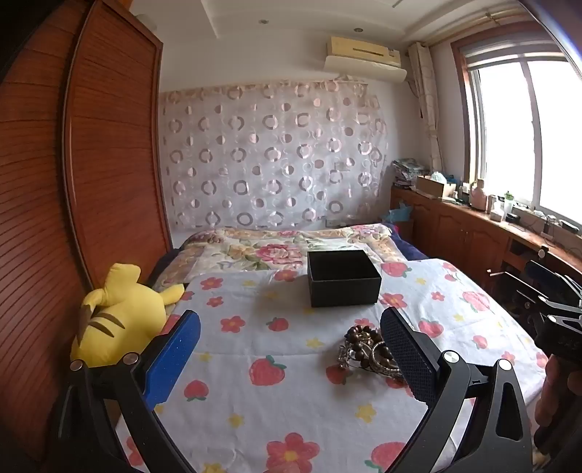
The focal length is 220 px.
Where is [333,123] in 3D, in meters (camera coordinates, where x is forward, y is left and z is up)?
(1.937, -0.420, 1.221)

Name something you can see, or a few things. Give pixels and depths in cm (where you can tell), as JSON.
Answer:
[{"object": "yellow plush toy", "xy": [120, 317], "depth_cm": 47.7}, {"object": "folded floral quilt", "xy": [276, 247], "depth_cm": 133.8}, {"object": "box", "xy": [344, 278]}, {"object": "wooden wardrobe", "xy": [91, 164]}]

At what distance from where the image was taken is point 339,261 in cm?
49.2

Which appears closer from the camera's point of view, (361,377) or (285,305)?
(361,377)

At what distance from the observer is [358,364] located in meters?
0.27

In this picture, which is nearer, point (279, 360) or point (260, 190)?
point (279, 360)

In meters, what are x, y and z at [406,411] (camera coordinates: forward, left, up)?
(0.189, -0.139, -0.197)

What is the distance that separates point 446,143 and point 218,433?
2562mm

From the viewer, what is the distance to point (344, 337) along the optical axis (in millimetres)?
325

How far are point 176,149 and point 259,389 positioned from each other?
7.482 ft

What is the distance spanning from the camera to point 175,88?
1.63 meters

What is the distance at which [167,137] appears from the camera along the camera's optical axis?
5.925 ft

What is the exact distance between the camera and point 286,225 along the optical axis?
7.554ft

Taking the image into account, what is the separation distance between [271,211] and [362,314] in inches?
76.71

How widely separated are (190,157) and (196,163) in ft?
0.32

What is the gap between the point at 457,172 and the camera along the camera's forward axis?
5.366 ft

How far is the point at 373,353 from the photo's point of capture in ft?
0.84

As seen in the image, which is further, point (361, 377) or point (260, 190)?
point (260, 190)
